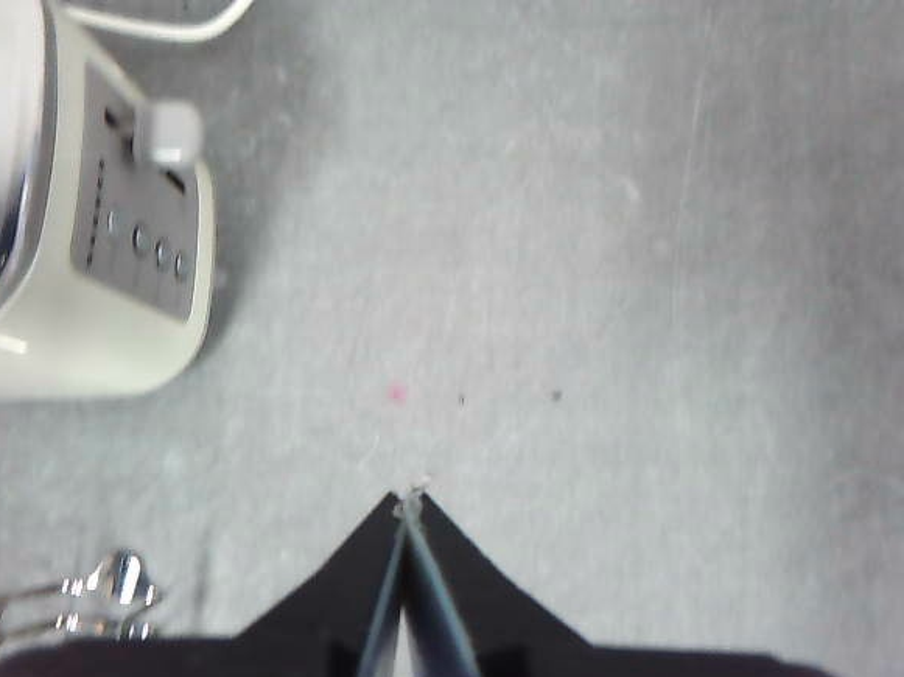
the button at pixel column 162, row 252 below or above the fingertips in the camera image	Above
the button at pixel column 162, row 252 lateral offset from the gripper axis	Left: 11.9 cm
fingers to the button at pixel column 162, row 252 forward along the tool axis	21.1 cm
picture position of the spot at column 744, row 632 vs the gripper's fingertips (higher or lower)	Lower
